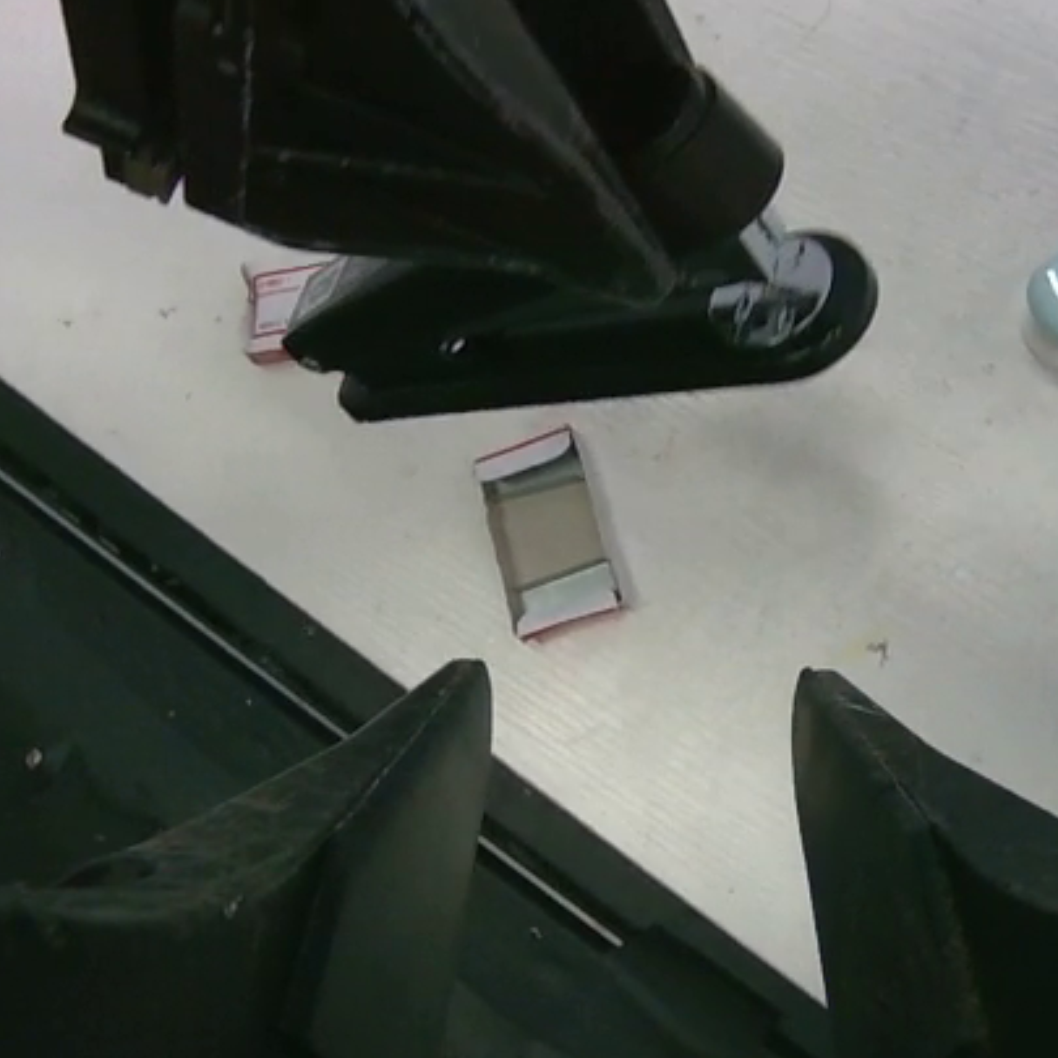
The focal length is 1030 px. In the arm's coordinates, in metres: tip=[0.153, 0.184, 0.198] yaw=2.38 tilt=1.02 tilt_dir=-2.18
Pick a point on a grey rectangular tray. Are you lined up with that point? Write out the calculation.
Grey rectangular tray: pixel (547, 534)
Going straight down, the gripper lands at: (794, 692)
Error right in the image ~ -0.087 m
Error up in the image ~ 0.057 m
Image right, in the arm's axes = (cos(yaw), sin(yaw)) = (cos(2.38), sin(2.38)) = (-0.724, 0.690)
Image up, in the arm's axes = (-sin(yaw), cos(yaw)) = (-0.690, -0.724)
Move = error right * image right + error up * image up = -0.087 * (-0.724, 0.690) + 0.057 * (-0.690, -0.724) = (0.024, -0.101) m
New position = tip + move = (0.153, 0.184) + (0.024, -0.101) = (0.177, 0.083) m
Distance to move = sqrt(0.024**2 + (-0.101)**2) = 0.104 m
Lined up (within 0.02 m)? 0.104 >= 0.02, so no
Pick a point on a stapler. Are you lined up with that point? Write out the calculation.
Stapler: pixel (586, 351)
Going straight down, the gripper lands at: (794, 692)
Error right in the image ~ -0.031 m
Error up in the image ~ 0.076 m
Image right, in the arm's axes = (cos(yaw), sin(yaw)) = (cos(2.38), sin(2.38)) = (-0.724, 0.690)
Image up, in the arm's axes = (-sin(yaw), cos(yaw)) = (-0.690, -0.724)
Move = error right * image right + error up * image up = -0.031 * (-0.724, 0.690) + 0.076 * (-0.690, -0.724) = (-0.030, -0.076) m
New position = tip + move = (0.153, 0.184) + (-0.030, -0.076) = (0.123, 0.108) m
Distance to move = sqrt((-0.030)**2 + (-0.076)**2) = 0.082 m
Lined up (within 0.02 m)? 0.082 >= 0.02, so no
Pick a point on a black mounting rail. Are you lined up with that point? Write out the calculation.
Black mounting rail: pixel (220, 596)
Going straight down, the gripper lands at: (794, 692)
Error right in the image ~ -0.227 m
Error up in the image ~ 0.038 m
Image right, in the arm's axes = (cos(yaw), sin(yaw)) = (cos(2.38), sin(2.38)) = (-0.724, 0.690)
Image up, in the arm's axes = (-sin(yaw), cos(yaw)) = (-0.690, -0.724)
Move = error right * image right + error up * image up = -0.227 * (-0.724, 0.690) + 0.038 * (-0.690, -0.724) = (0.138, -0.184) m
New position = tip + move = (0.153, 0.184) + (0.138, -0.184) = (0.291, 0.000) m
Distance to move = sqrt(0.138**2 + (-0.184)**2) = 0.230 m
Lined up (within 0.02 m)? 0.230 >= 0.02, so no
